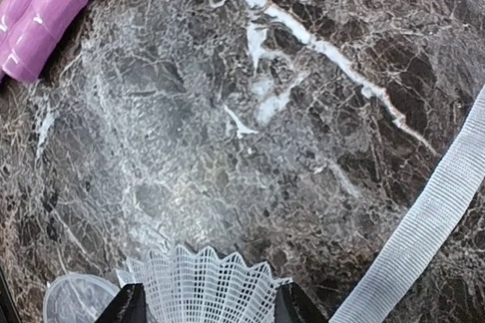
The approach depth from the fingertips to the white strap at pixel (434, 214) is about 2.1 centimeters.
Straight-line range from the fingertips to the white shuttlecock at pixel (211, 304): 4.8 centimeters.
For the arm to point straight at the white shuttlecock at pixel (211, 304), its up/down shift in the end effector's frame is 4.0 centimeters down.
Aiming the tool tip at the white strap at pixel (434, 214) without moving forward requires 8.5 centimeters to the right and 1.1 centimeters up.
